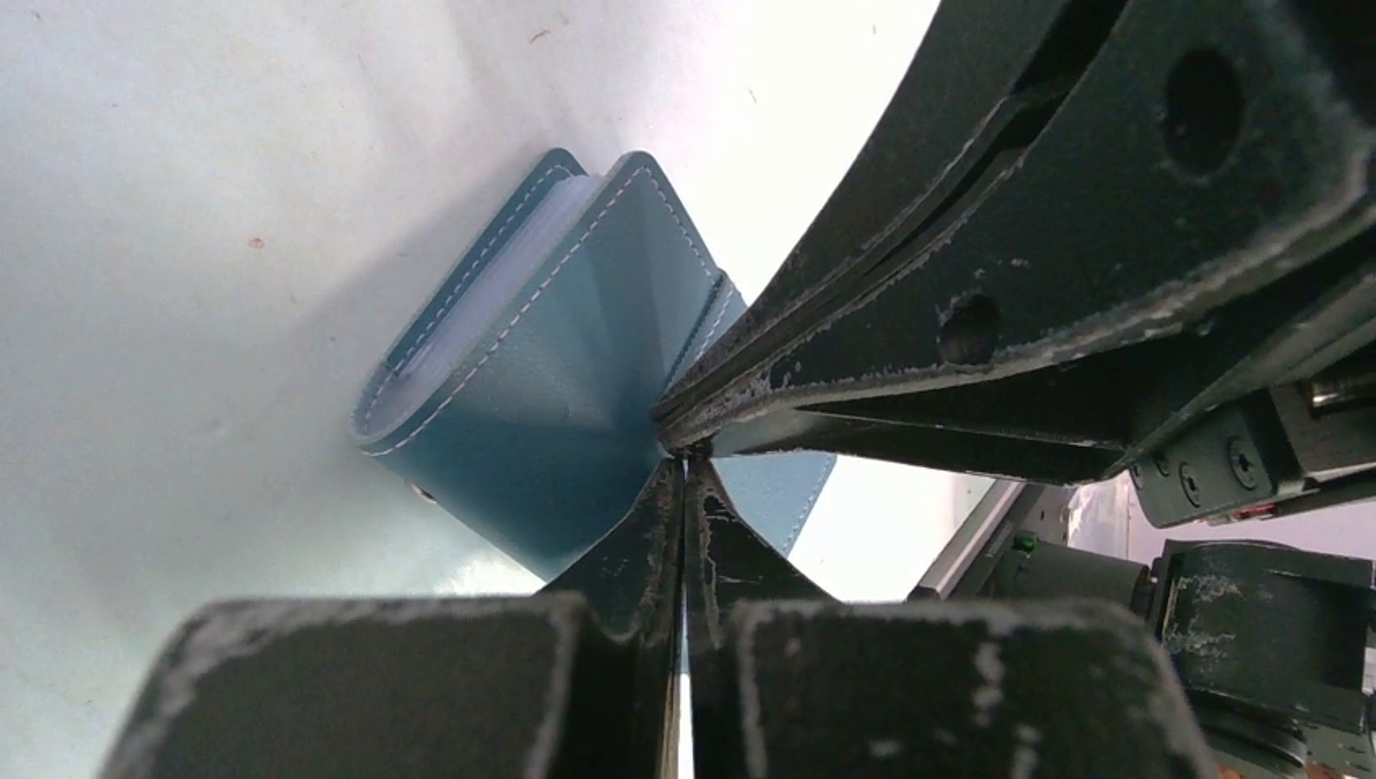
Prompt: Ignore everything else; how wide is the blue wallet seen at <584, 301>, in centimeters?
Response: 4.7 centimeters

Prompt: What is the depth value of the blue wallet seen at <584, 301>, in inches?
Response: 5.1 inches

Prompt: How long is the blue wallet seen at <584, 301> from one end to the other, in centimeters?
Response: 7.4 centimeters

